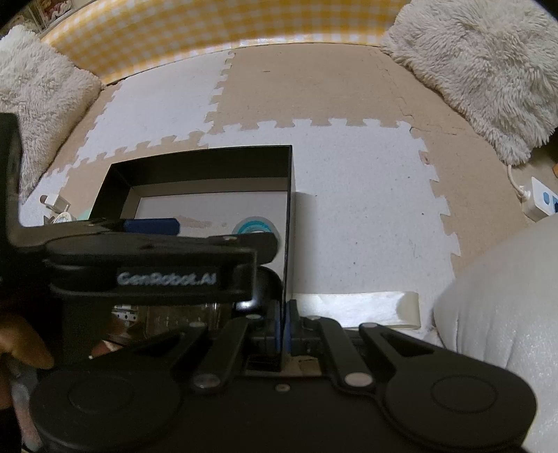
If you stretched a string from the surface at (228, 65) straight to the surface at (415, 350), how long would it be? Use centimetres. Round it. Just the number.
52
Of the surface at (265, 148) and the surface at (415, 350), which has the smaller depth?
surface at (415, 350)
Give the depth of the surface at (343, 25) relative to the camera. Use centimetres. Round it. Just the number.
38
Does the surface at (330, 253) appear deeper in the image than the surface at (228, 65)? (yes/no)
no
